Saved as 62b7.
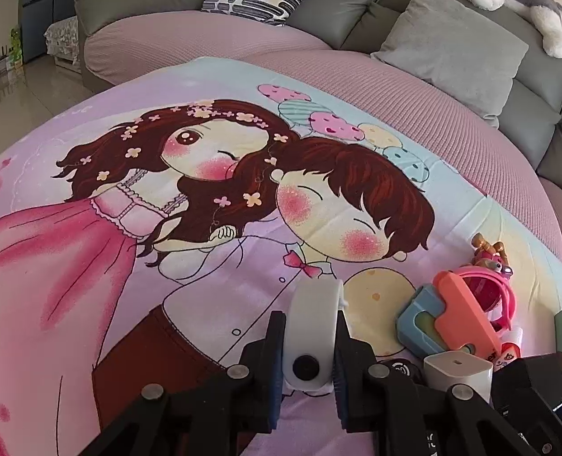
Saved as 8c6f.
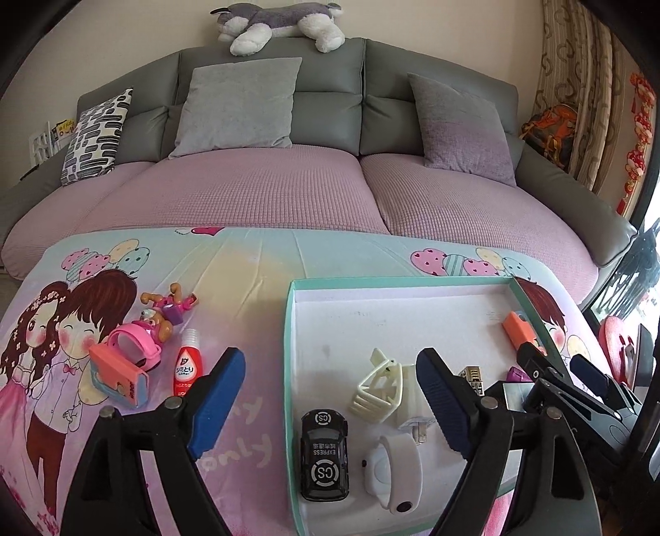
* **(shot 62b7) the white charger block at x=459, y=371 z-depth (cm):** 9.8
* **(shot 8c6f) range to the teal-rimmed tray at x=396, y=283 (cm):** 26.2
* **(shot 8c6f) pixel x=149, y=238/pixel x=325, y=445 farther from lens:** pixel x=149, y=238
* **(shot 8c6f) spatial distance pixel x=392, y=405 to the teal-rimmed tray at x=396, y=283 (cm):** 14.5
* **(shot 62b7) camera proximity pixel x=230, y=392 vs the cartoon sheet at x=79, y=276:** pixel x=230, y=392
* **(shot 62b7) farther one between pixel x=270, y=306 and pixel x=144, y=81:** pixel x=144, y=81
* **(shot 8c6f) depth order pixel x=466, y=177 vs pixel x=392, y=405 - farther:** pixel x=466, y=177
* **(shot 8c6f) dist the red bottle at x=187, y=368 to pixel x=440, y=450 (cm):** 22.0
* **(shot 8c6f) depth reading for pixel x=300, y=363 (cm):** 21.3
